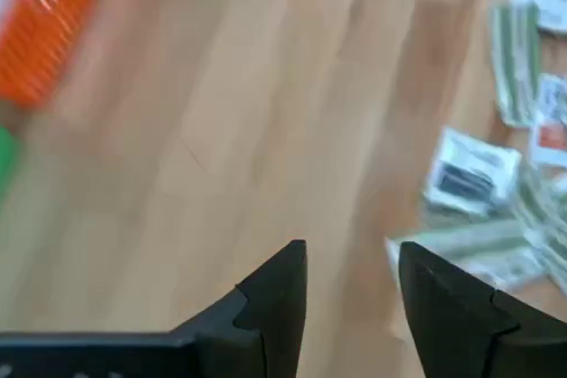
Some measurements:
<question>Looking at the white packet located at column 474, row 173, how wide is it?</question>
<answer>5 centimetres</answer>
